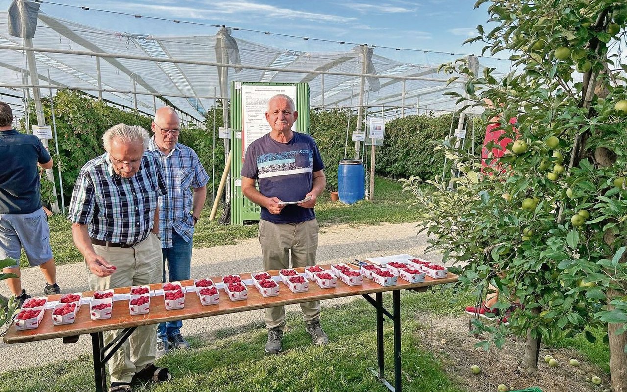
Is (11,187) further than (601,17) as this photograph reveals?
Yes

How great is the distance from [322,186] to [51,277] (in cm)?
312

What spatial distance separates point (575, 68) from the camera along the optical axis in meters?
1.77

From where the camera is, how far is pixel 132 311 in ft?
7.06

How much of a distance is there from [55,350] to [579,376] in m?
3.92

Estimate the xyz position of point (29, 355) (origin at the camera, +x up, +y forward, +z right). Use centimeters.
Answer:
(-127, 338, -226)

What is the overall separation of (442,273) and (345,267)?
614 mm

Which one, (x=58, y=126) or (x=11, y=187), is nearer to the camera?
(x=11, y=187)

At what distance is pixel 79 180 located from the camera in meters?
2.53

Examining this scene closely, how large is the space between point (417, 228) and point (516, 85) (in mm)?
6571

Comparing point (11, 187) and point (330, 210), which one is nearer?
point (11, 187)

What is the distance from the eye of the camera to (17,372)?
308 centimetres

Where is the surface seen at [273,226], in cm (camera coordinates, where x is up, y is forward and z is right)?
(-24, 334, -31)

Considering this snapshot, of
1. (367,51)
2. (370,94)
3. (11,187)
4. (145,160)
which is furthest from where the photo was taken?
(370,94)

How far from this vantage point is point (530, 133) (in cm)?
172

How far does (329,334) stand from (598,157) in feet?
7.93

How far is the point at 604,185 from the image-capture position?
154 centimetres

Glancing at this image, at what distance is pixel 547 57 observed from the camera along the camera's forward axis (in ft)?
6.37

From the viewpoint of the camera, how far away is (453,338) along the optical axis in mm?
3365

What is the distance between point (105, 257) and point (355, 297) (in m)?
2.77

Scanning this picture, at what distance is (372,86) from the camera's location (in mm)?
12023

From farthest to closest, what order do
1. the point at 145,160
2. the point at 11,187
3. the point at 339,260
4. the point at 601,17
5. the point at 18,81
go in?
1. the point at 18,81
2. the point at 339,260
3. the point at 11,187
4. the point at 145,160
5. the point at 601,17

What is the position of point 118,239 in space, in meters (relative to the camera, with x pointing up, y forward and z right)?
(-0.27, 2.65, -1.22)
